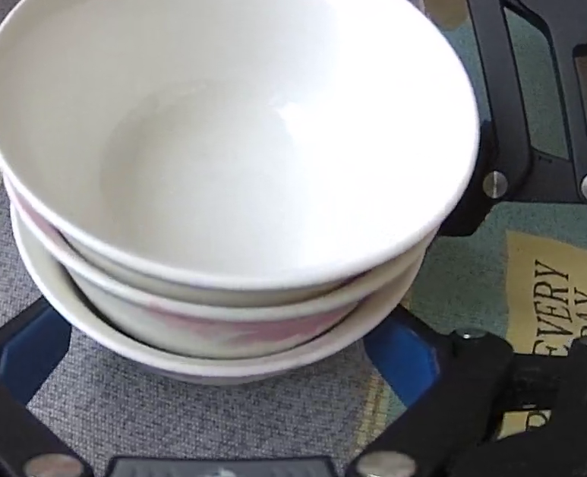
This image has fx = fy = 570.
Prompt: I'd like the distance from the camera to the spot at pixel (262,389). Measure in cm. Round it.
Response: Roughly 17 cm.

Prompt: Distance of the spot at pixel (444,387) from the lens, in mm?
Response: Roughly 85 mm.

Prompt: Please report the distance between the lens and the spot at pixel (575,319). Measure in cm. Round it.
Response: Roughly 20 cm.

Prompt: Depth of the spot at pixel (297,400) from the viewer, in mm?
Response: Roughly 170 mm.

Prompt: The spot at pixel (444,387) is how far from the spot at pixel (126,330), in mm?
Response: Roughly 59 mm.

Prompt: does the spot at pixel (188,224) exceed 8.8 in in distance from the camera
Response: No.

